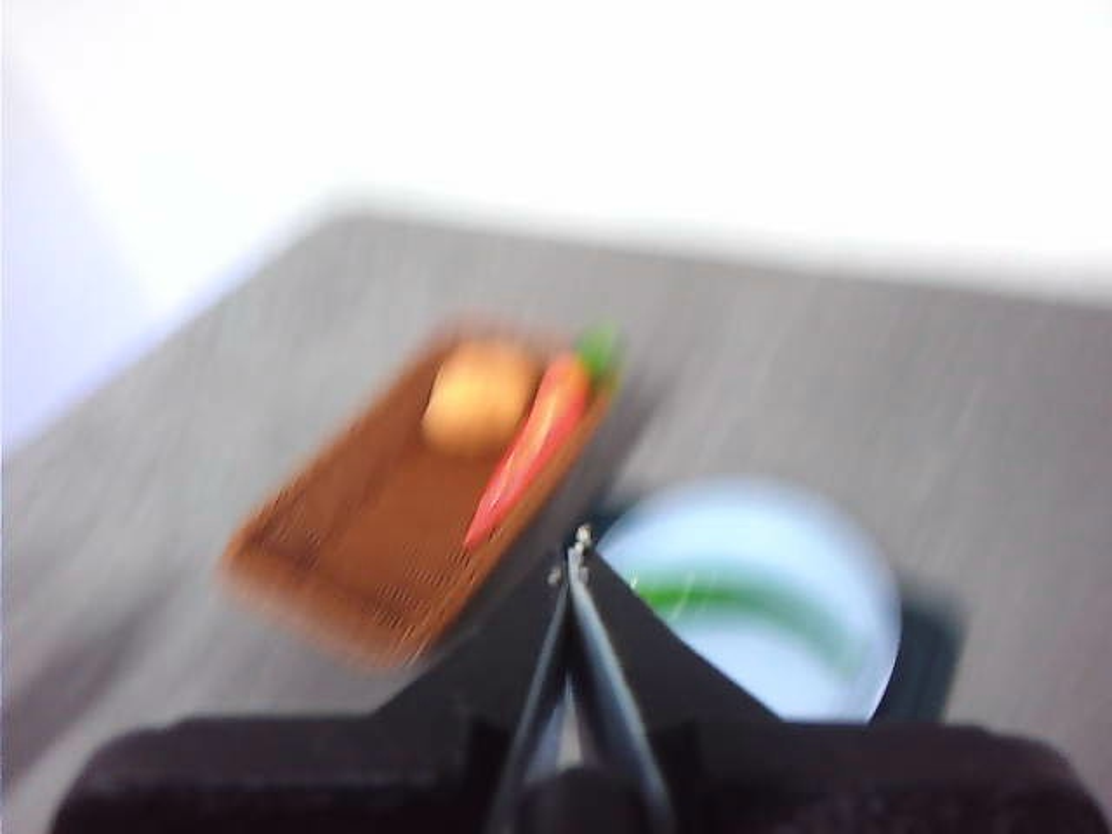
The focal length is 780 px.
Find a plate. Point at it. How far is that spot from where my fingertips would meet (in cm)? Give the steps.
Where the fingertips would meet: pixel (576, 602), depth ~ 12.3 cm
Plate: pixel (765, 530), depth ~ 55.6 cm
Forward = object depth - fingertip depth = 55.6 - 12.3 = 43.3 cm
Right of the fingertips ~ 13.8 cm
Down from the fingertips ~ 5.3 cm
Straight-line distance = sqrt(forward**2 + right**2 + down**2) = sqrt(43.3**2 + 13.8**2 + 5.3**2) = 45.8 cm
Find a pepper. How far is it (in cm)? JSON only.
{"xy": [739, 602], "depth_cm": 51.9}
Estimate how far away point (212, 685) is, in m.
0.557
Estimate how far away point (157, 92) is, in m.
0.983
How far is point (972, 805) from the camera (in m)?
0.053
